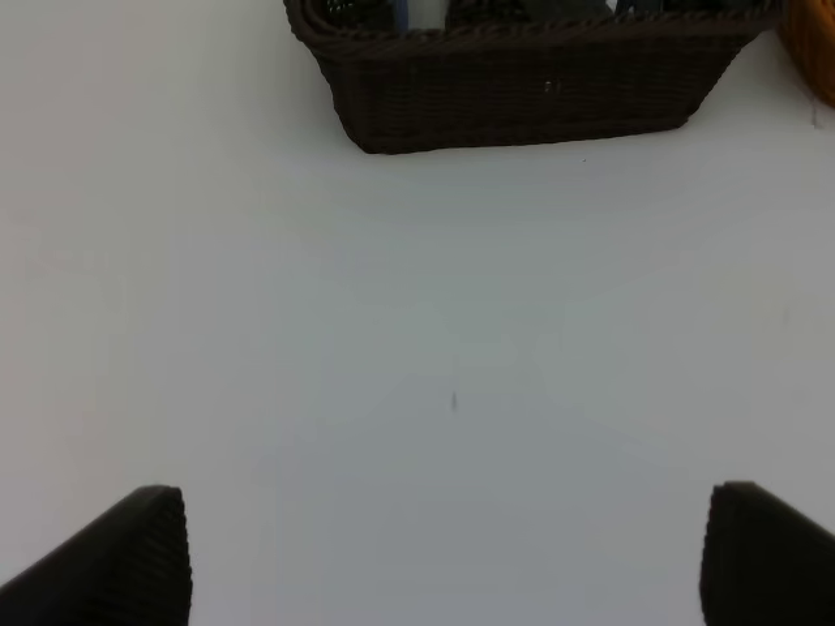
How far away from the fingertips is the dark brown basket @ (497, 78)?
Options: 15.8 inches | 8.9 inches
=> 15.8 inches
